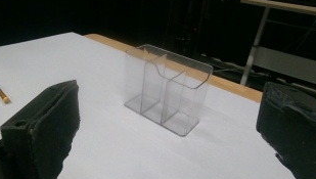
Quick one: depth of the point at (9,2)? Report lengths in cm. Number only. 101.6
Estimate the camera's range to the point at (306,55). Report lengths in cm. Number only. 180.3
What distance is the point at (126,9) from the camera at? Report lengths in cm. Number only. 153.7
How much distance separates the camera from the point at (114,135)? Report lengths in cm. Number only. 32.8
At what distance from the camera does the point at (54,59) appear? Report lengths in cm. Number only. 53.3
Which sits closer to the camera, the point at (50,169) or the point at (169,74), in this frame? point at (50,169)
